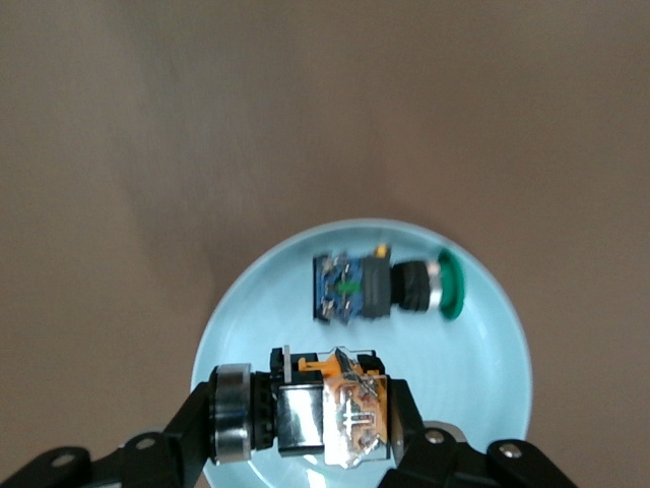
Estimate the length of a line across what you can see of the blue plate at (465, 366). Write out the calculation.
Actual size ≈ 16.8 cm
Edges: (229, 290), (528, 355)
Apparent size = √((528 − 229)² + (355 − 290)²) = 306 px
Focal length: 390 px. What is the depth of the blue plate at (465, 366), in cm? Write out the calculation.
Depth = focal length × actual size ÷ apparent size = 390 × 16.8 ÷ 306 = 21.4 cm
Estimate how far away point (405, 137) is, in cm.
23.5
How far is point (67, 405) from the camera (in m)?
0.208
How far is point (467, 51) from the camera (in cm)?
24.1
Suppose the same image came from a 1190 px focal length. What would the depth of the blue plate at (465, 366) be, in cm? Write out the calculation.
Depth = focal length × actual size ÷ apparent size = 1190 × 16.8 ÷ 306 = 65.3 cm
